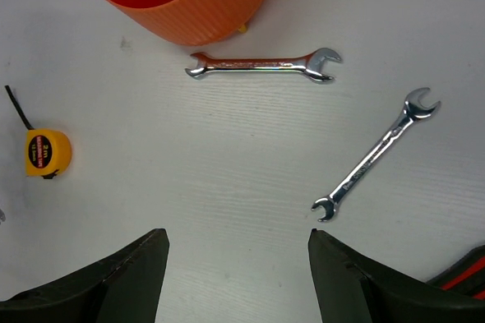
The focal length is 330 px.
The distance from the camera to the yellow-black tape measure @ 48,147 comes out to 376 millimetres.
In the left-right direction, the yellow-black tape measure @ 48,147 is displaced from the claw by 222 millimetres left.
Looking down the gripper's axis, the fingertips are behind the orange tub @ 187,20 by 181 millimetres.
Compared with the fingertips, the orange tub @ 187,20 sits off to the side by 40 millimetres left.
